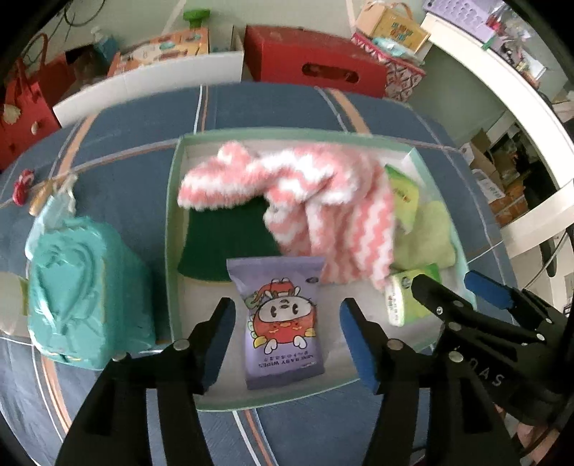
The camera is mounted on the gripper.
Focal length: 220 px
Need the farther of the spot at pixel (141, 88) and the spot at pixel (244, 294) from the camera.
Options: the spot at pixel (244, 294) | the spot at pixel (141, 88)
the spot at pixel (141, 88)
I want to know how far the spot at pixel (353, 99) is from the camera.
Options: 33 centimeters | 49 centimeters
33 centimeters
Camera distance of the spot at pixel (202, 102)?
Options: 13 centimeters | 47 centimeters | 7 centimeters | 25 centimeters
25 centimeters
What's the z-distance of the spot at pixel (304, 208) from the camera?
Options: 43 centimeters | 15 centimeters | 9 centimeters | 25 centimeters
15 centimeters
Give the depth of the spot at pixel (173, 324) relative to the camera.
Options: 13 centimeters | 6 centimeters | 3 centimeters | 1 centimeter
13 centimeters
